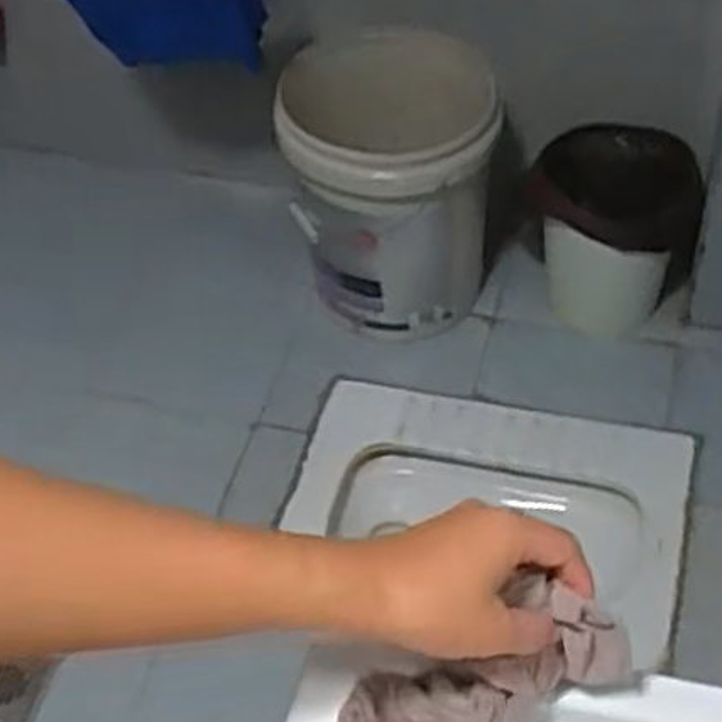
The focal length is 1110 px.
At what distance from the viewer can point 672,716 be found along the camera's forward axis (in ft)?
1.769

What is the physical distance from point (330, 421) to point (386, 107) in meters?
0.475

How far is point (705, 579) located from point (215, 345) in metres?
0.883

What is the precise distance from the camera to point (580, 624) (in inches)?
19.78

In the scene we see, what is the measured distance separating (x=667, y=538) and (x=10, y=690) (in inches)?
35.12

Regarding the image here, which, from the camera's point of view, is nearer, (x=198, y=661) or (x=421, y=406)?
(x=198, y=661)

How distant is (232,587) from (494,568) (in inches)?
4.62

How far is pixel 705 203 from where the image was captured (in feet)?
5.494

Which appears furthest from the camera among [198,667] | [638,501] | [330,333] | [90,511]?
[330,333]

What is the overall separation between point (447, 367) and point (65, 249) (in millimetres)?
643

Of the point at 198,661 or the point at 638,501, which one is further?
the point at 638,501

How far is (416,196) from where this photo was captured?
1593mm

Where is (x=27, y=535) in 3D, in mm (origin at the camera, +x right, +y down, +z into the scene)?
(-111, 60, 389)

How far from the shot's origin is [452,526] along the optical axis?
47.6 centimetres

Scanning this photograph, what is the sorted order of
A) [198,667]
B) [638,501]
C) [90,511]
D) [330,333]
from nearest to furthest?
[90,511], [198,667], [638,501], [330,333]

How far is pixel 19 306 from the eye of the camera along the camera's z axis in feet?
6.277

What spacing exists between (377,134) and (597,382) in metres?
0.499

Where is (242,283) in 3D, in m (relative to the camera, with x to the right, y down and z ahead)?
(-0.188, -0.122, 1.875)

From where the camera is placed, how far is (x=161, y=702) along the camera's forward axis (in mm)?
1398

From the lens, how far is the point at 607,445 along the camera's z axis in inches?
64.80

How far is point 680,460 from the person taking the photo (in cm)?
160.8

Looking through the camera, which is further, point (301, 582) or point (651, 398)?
point (651, 398)

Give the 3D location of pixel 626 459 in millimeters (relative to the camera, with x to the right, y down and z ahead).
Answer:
(396, 145, 1629)
